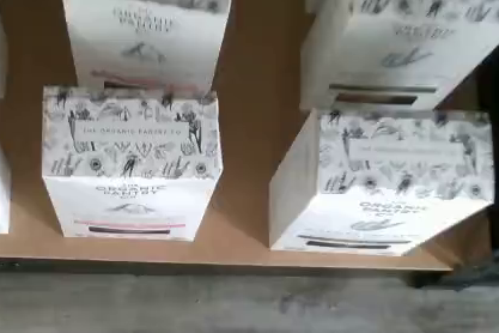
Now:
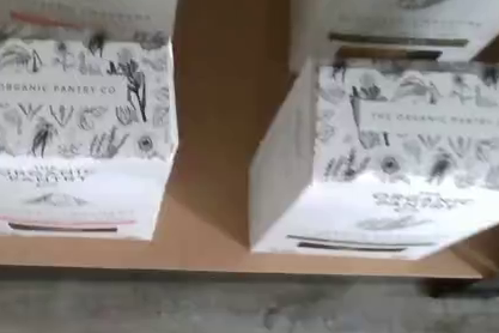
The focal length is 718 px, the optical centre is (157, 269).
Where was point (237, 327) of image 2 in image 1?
[259, 312]
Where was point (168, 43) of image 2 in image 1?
[216, 99]
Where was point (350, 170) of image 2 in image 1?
[342, 186]
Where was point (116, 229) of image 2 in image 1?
[169, 231]
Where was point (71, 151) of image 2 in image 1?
[149, 174]
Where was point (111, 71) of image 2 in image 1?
[177, 119]
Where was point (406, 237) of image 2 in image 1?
[387, 236]
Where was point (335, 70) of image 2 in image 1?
[332, 117]
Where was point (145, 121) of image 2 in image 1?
[200, 153]
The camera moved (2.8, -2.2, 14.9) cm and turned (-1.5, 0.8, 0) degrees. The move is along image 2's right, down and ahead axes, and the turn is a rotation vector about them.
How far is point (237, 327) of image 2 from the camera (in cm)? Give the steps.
Match in image 1: (259, 312)
Lens distortion: small
With the camera's turn undone = (259, 312) rotated by (1.5, -0.8, 0) degrees = (249, 293)
Parallax in y = 293 - 327 = -34 px
Pixels from centre = 293 - 269 = 24 px
Depth = (focal length * move down - pixels from centre * move ahead) / parallax = (718 * (-2.2) - 24 * 14.9) / (-34) = (-1579.6 - 357.6) / (-34) = -1937.2 / (-34) = 57.0 cm
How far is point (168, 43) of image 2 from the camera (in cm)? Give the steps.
Match in image 1: (216, 99)
Lens distortion: small
With the camera's turn undone = (216, 99) rotated by (1.5, -0.8, 0) degrees = (206, 79)
Parallax in x = 206 - 168 = 38 px
Pixels from centre = 206 - 157 = 49 px
Depth = (focal length * move right - pixels from centre * move ahead) / parallax = (718 * 2.8 - 49 * 14.9) / 38 = (2010.4 - 730.1) / 38 = 1280.3 / 38 = 33.7 cm
